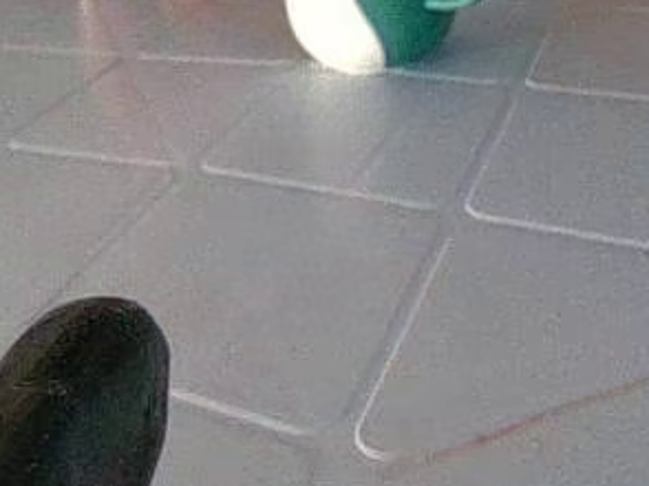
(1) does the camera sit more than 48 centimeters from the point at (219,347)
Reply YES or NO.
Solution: NO
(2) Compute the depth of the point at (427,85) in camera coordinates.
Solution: Roughly 37.9 centimeters
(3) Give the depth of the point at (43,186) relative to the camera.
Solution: Roughly 34.6 centimeters
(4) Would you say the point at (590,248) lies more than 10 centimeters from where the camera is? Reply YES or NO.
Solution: YES
